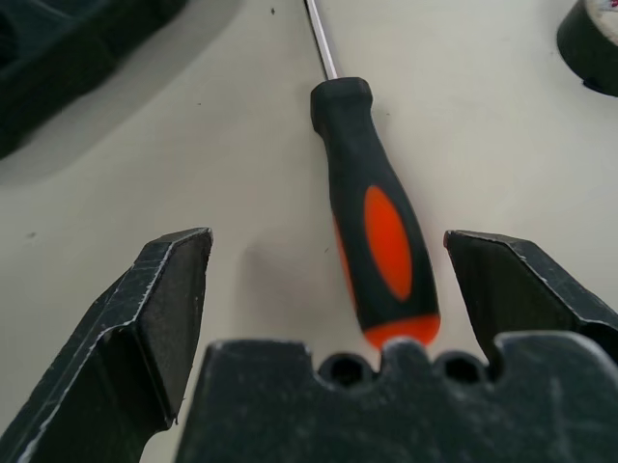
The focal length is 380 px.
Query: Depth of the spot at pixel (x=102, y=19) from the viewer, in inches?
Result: I'd say 5.2 inches.
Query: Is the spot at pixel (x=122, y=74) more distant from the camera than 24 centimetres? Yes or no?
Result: No
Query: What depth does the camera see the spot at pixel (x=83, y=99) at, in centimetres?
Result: About 15.0 centimetres.
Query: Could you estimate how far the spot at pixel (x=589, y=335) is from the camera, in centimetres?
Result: Roughly 5.9 centimetres.
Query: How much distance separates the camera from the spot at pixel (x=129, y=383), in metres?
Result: About 0.060 metres.
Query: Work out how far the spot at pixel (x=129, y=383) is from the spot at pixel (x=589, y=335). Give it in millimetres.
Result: Straight line: 72 millimetres.
